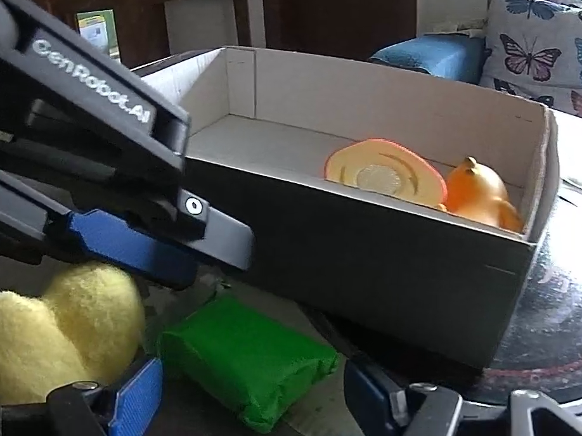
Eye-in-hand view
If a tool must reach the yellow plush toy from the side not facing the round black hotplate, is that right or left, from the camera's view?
left
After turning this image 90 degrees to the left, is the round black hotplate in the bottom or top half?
top
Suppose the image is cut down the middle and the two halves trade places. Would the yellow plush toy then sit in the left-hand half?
no
